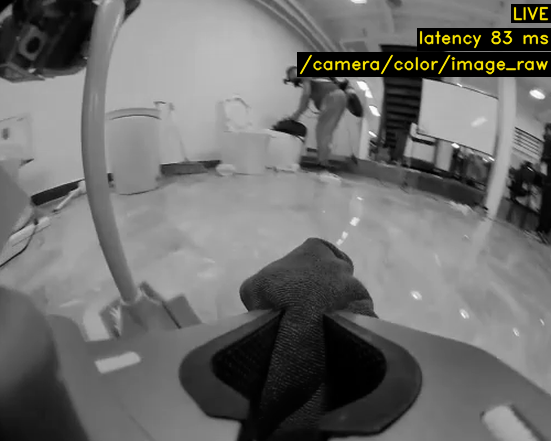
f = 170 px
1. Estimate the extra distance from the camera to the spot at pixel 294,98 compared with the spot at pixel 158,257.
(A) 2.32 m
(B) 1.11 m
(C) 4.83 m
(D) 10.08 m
(A) 2.32 m
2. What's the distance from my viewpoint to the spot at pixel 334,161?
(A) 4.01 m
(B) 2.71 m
(B) 2.71 m
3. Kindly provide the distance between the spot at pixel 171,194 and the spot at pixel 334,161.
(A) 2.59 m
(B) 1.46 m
(A) 2.59 m
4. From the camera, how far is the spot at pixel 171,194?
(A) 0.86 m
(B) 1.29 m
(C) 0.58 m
(A) 0.86 m
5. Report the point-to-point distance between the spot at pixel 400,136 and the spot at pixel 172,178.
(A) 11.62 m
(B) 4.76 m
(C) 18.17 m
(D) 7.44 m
(B) 4.76 m
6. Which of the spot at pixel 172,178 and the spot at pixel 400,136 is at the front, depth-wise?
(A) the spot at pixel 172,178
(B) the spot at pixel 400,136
(A) the spot at pixel 172,178
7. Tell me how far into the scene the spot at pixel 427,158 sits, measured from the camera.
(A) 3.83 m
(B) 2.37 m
(B) 2.37 m
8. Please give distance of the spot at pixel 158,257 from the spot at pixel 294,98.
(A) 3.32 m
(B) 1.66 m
(A) 3.32 m
